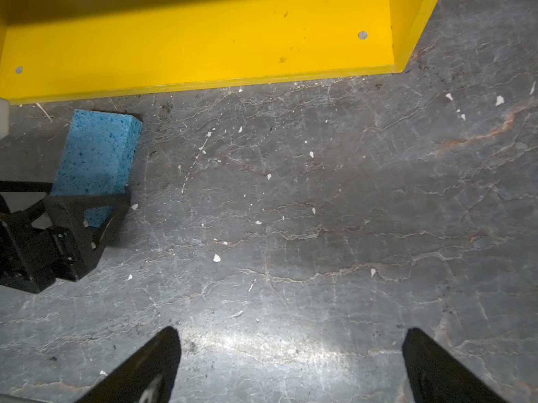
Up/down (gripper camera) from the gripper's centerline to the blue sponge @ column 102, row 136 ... up
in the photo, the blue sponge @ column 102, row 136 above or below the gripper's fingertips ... above
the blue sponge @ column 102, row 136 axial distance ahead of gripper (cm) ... 20
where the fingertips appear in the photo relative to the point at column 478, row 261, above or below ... below
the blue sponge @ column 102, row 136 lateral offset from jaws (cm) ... left by 22
